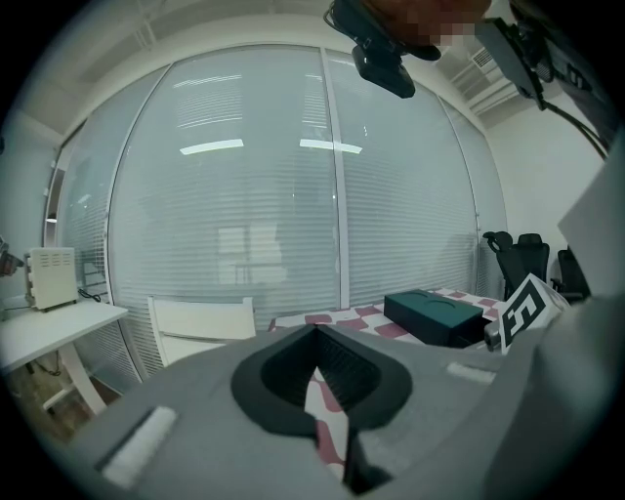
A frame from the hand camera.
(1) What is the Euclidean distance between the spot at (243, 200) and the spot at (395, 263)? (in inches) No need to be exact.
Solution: 24
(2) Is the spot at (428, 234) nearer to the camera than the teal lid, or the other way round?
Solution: teal lid
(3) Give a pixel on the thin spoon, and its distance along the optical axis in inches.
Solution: not in view
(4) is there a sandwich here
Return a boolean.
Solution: false
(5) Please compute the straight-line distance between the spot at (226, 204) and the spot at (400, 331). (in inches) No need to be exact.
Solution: 25
